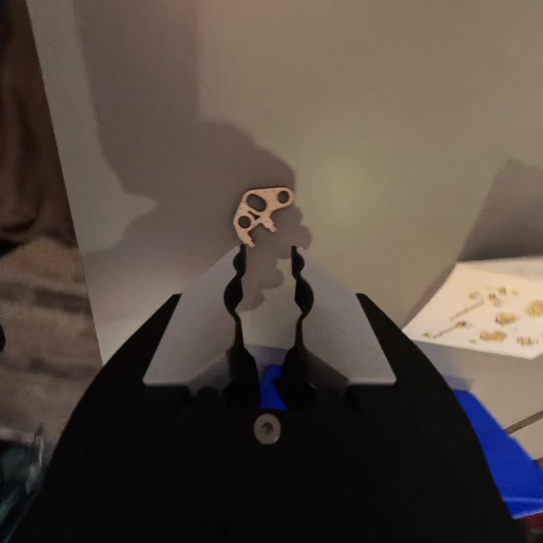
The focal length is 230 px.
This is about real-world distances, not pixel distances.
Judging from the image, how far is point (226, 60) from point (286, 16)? 0.031m.
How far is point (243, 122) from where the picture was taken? 0.123m.
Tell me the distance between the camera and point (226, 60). 0.108m.
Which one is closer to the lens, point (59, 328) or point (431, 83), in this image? Point (431, 83).
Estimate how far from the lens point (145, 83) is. 0.113m.
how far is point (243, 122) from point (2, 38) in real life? 0.117m.
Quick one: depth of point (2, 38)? 0.108m.
